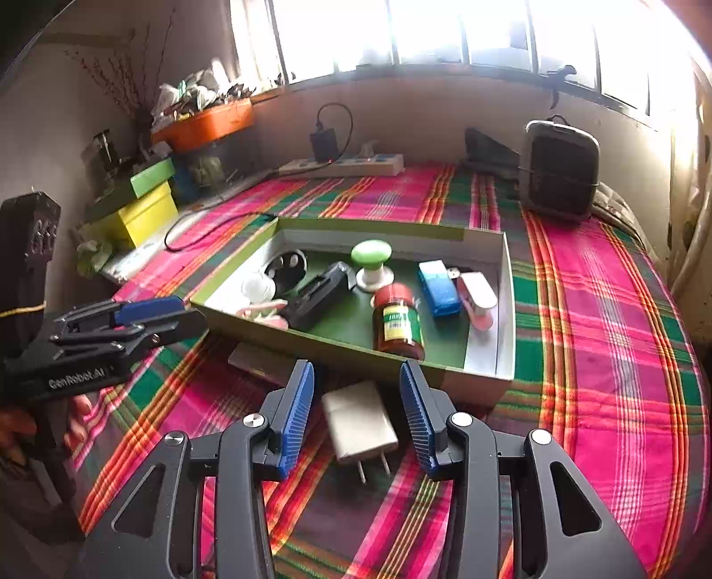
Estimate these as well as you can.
| depth excess of point [356, 134] over point [478, 321] (cm) | 34 |
| measured depth of the white charger plug seen at [361, 423] (cm) | 13 |
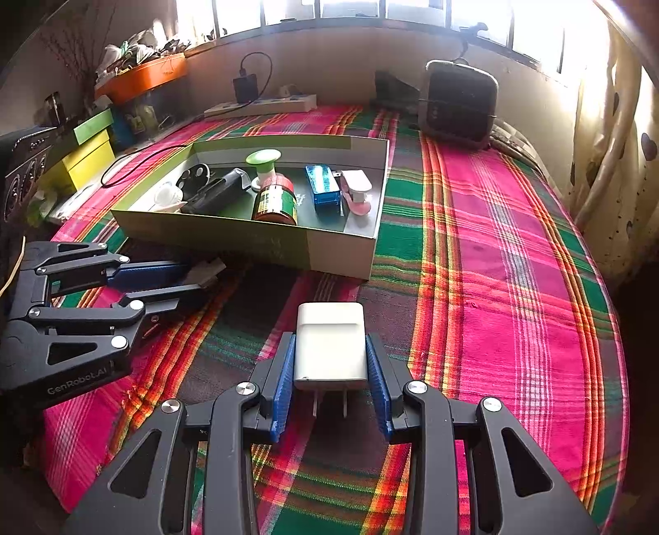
| depth excess of point [248, 196] over the white plug adapter seen at [331, 337] (cm) | 11 |
| measured depth of the plaid cloth seen at [493, 267] (cm) | 16 |
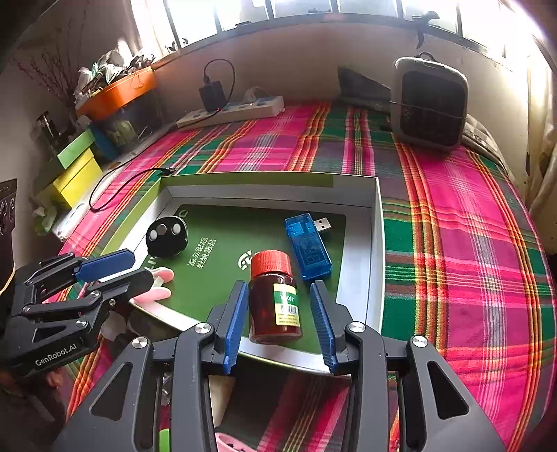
| depth excess of the red cap seen at [271, 264] over point [156, 358] (cm) | 6 |
| measured depth of point [384, 144] (cm) | 26 |
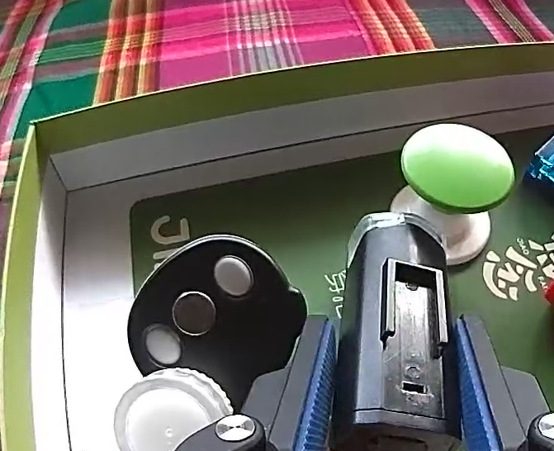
| measured depth of the box seen at [307, 77] (cm) | 16 |
